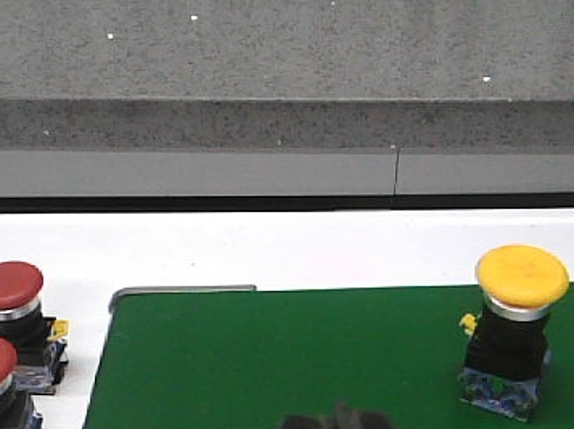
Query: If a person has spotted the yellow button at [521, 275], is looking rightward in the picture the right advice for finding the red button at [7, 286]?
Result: No
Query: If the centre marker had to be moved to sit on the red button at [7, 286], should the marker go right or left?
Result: Left
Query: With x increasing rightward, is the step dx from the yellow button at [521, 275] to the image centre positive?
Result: No
